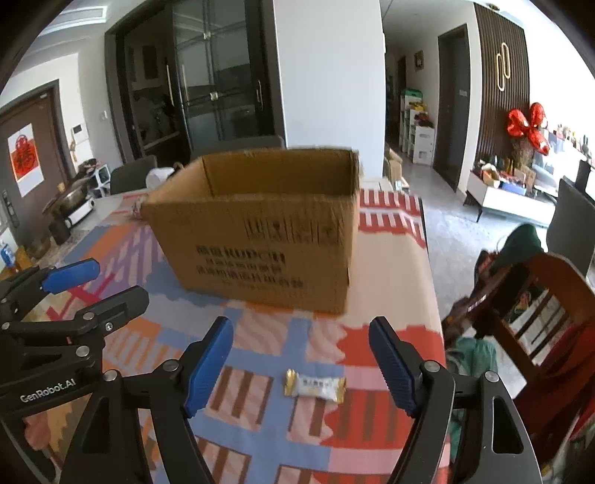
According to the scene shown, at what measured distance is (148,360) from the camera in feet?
0.70

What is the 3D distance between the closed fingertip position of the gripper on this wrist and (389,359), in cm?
5.8

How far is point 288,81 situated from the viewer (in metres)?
1.01

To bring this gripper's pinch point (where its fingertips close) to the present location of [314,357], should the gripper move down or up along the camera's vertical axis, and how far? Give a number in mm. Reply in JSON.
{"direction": "down", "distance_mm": 67}

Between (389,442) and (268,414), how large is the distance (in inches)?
4.52

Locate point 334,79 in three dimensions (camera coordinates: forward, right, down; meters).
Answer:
(0.974, 0.184, -0.966)

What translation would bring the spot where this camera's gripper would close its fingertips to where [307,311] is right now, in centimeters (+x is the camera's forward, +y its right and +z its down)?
(13.6, 0.7, 2.8)

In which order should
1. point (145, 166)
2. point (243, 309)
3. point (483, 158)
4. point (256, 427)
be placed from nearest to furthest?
1. point (256, 427)
2. point (243, 309)
3. point (145, 166)
4. point (483, 158)

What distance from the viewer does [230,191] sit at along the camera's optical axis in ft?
1.11

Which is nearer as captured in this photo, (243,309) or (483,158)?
(243,309)

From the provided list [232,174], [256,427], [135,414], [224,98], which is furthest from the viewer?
[224,98]

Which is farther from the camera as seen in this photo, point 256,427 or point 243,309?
point 243,309

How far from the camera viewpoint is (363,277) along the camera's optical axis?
0.30m

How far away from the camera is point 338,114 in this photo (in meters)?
1.11

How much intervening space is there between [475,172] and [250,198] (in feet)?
7.65

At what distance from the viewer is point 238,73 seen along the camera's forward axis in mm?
1085

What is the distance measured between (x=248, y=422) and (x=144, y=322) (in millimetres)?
202

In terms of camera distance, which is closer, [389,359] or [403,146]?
[389,359]

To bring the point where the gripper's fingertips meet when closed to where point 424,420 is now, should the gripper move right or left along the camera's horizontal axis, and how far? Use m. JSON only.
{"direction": "right", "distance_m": 0.035}

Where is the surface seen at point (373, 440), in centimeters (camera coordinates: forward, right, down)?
(14.5, 6.4, 16.1)

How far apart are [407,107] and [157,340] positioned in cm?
412.5

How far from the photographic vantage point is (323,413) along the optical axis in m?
0.17

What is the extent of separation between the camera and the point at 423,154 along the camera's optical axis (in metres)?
2.80

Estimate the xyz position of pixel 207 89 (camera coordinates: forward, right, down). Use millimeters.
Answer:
(1170, -643, -1146)

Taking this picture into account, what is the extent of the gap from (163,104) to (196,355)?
11.605 ft

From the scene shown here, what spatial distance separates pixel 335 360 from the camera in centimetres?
21.5

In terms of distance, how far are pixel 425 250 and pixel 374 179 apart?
294 millimetres
